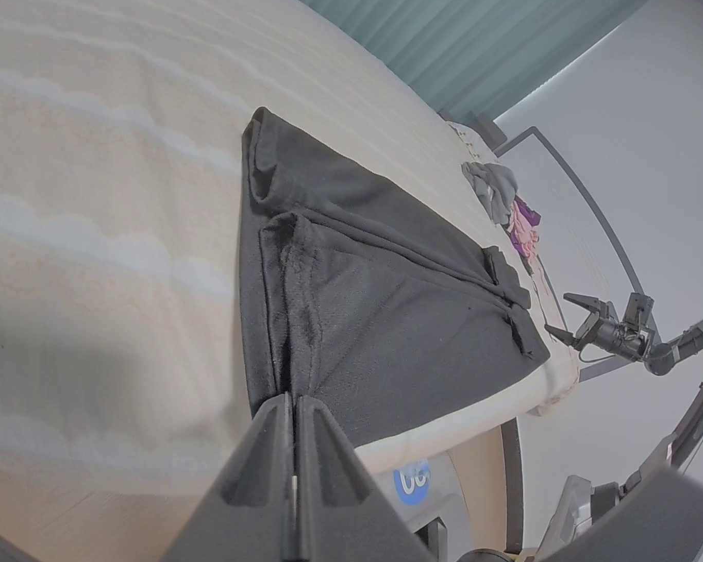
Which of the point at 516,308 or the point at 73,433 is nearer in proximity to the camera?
the point at 73,433

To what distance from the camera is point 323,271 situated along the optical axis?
0.485ft

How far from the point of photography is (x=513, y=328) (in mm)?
401

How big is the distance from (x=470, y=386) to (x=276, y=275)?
194mm

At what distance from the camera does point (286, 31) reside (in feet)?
1.161

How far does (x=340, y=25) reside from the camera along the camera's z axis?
1117 millimetres

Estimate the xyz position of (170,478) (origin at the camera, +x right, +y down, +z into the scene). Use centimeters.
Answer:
(-6.0, 7.2, 6.8)

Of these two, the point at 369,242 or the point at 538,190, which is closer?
the point at 369,242

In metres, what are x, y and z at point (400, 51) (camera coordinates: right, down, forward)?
(0.363, -1.366, 1.304)

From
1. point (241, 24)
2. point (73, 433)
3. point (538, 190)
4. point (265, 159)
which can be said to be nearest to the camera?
point (73, 433)

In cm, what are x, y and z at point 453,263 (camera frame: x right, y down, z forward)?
(11.1, -1.8, 28.8)

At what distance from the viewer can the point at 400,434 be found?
15.4 centimetres

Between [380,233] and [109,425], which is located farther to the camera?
[380,233]

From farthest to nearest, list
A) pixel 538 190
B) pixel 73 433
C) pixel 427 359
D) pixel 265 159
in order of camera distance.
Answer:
pixel 538 190 → pixel 427 359 → pixel 265 159 → pixel 73 433

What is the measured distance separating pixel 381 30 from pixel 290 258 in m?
1.764

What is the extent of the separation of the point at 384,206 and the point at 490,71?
2.039 m

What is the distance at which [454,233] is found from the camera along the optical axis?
1.163ft

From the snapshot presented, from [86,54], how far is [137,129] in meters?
0.088

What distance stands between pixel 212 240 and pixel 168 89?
0.395 ft

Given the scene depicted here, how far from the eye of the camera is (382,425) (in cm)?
13.9

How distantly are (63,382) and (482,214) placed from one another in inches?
31.19

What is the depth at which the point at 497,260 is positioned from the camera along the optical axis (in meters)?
0.457

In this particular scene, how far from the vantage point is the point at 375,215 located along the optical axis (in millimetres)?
225
